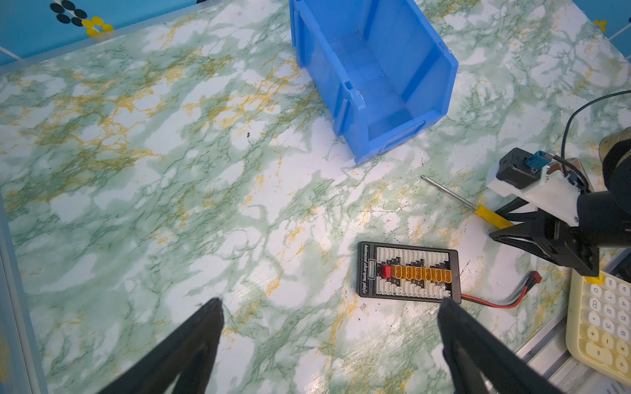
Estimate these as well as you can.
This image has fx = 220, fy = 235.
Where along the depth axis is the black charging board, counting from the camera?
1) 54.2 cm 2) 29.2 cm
2
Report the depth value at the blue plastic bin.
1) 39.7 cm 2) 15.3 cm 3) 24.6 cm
1
